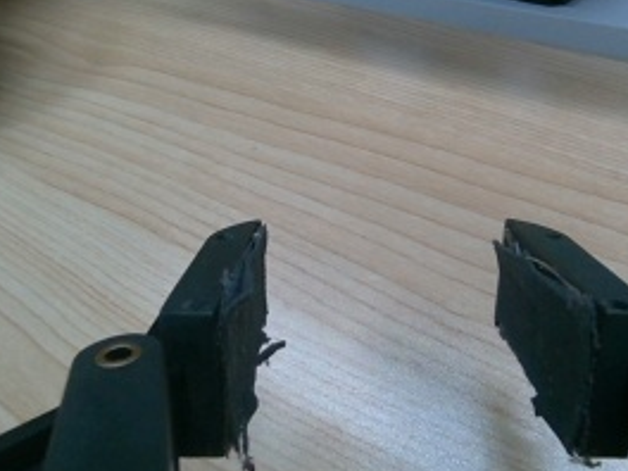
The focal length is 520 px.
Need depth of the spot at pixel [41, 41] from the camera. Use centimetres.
Roughly 29.4 cm from the viewpoint.
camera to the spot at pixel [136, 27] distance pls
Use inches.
Close to 11.1 in.
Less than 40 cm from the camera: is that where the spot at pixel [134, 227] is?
yep
